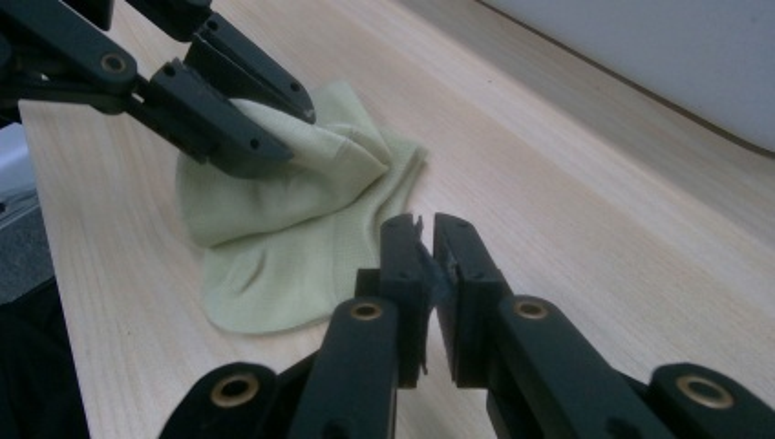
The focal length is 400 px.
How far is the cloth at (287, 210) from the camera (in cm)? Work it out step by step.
True size ≈ 8.9 cm
Endpoints: (188, 228), (410, 188)
Apparent size = √((410 − 188)² + (228 − 188)²) = 226 px
Distance from the camera = focal length × true size / apparent size = 400 × 8.9 / 226 = 15.8 cm
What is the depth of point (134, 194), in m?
0.187
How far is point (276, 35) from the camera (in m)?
0.237
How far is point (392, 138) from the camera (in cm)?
17.7
